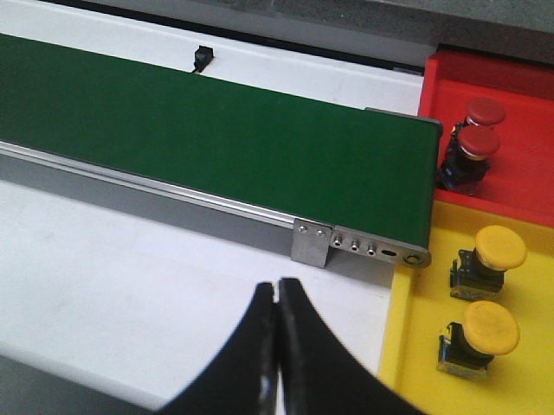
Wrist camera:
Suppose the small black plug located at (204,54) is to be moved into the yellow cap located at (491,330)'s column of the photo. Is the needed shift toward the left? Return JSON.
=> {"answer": "no"}
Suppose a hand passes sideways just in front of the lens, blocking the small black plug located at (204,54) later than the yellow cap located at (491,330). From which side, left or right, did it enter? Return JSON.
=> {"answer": "right"}
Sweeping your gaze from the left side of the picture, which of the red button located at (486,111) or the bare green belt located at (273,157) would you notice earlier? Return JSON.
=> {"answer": "the bare green belt"}
